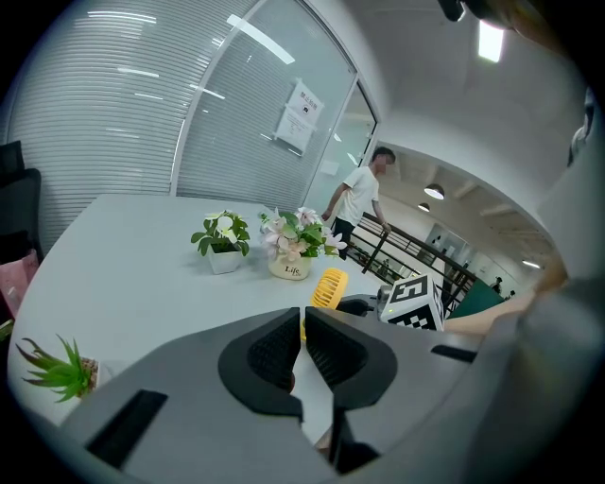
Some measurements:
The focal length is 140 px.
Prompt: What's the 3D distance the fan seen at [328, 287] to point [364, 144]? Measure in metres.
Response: about 2.337m

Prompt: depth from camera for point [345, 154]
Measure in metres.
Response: about 1.577m

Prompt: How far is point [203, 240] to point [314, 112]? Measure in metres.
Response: about 1.243m

